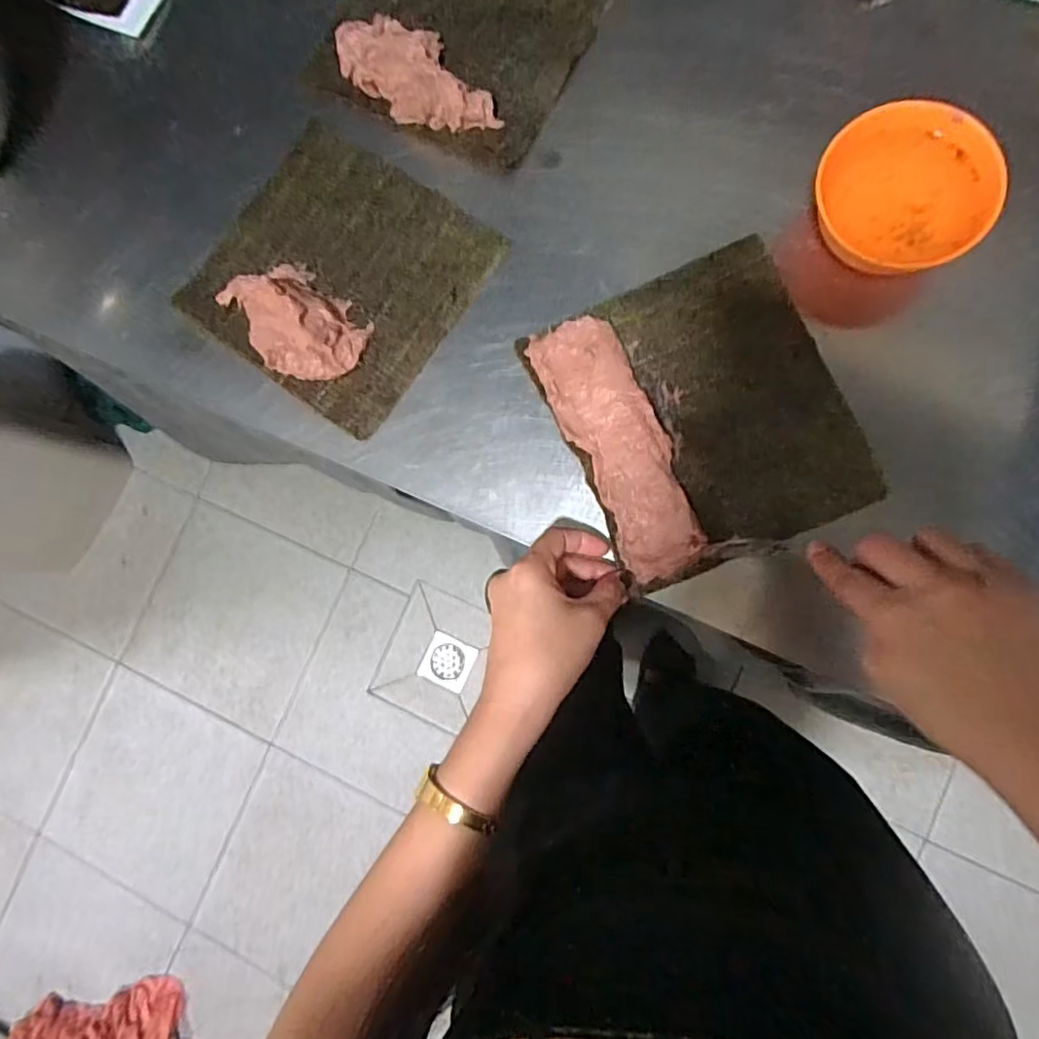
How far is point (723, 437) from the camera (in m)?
0.414
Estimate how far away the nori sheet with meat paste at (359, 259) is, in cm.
46.4
